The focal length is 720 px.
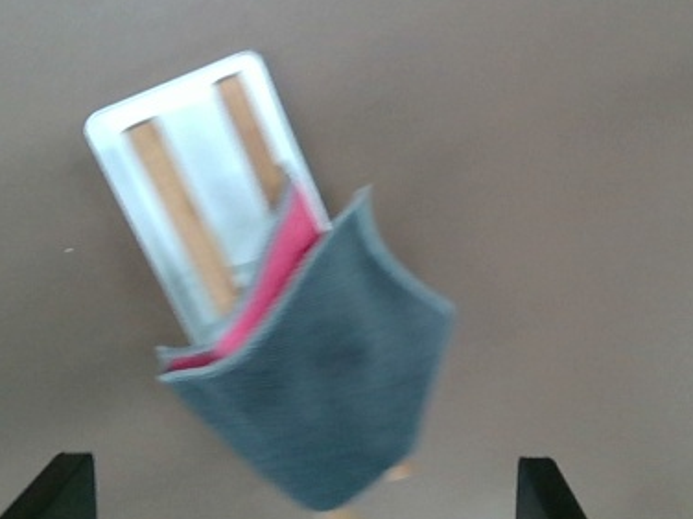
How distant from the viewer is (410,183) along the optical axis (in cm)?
46.0

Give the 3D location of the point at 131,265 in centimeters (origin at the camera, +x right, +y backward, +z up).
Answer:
(-12.8, -43.0, -0.3)

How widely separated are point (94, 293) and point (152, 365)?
59 millimetres

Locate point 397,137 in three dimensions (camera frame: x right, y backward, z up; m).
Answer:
(0.032, -0.447, 0.078)

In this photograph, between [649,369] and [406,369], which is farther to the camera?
[649,369]

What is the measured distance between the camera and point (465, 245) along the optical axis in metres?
0.49

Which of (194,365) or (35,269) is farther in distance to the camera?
(35,269)

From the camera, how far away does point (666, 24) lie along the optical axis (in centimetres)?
47.1

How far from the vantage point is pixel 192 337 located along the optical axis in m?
0.45

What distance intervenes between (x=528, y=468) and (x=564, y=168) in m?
0.38

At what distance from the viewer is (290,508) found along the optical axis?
521mm

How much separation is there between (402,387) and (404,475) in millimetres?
174

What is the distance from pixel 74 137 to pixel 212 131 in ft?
0.25

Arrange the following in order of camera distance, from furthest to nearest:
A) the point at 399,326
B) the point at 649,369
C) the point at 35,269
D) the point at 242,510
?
the point at 649,369 > the point at 242,510 > the point at 35,269 > the point at 399,326

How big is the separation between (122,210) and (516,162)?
0.837ft

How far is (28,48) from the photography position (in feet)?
1.23

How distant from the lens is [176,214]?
0.42 m

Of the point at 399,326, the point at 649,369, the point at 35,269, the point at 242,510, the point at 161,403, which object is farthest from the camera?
the point at 649,369

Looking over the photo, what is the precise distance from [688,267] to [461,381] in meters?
0.20

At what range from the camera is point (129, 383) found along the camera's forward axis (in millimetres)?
456

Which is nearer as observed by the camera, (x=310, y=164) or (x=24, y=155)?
(x=24, y=155)

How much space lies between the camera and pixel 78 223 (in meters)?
0.41

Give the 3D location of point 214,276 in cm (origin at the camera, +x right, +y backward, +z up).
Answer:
(-8.1, -44.4, -1.0)
